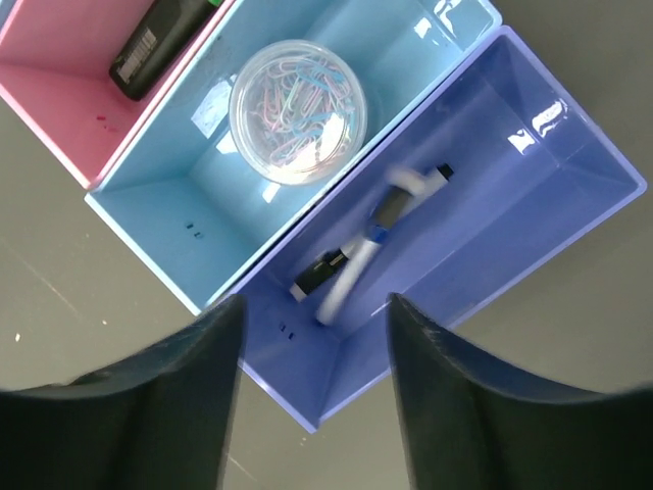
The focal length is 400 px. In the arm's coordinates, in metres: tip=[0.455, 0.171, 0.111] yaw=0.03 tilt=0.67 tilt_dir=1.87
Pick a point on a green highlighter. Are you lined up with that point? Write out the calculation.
Green highlighter: at (170, 22)
Where the gripper would land if it went straight down: (347, 252)
Error right in the picture ~ -0.094 m
Error up in the picture ~ 0.120 m
Picture right, in the arm's axes = (cos(yaw), sin(yaw)) = (cos(0.03), sin(0.03)) = (1.000, 0.030)
Picture up, in the arm's axes = (-sin(yaw), cos(yaw)) = (-0.030, 1.000)
Move = error right * picture right + error up * picture up = -0.094 * (1.000, 0.030) + 0.120 * (-0.030, 1.000) = (-0.098, 0.117) m
Target = tip + move = (0.455, 0.171) + (-0.098, 0.117) = (0.357, 0.288) m
Distance to move = sqrt((-0.098)**2 + 0.117**2) = 0.153 m
Lined up (within 0.02 m)? 0.153 >= 0.02, so no
